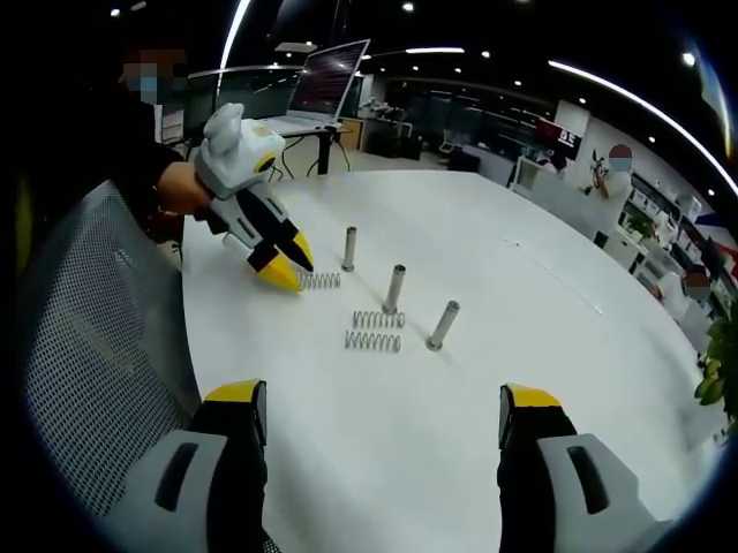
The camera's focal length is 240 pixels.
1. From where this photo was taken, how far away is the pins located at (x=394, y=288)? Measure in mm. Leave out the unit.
245
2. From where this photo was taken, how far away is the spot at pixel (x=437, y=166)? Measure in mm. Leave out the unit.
4280
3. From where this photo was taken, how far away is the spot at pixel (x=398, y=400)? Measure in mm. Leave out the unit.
189
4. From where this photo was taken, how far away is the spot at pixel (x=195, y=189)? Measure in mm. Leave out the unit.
179
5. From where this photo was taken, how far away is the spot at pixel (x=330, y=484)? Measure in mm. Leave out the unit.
126
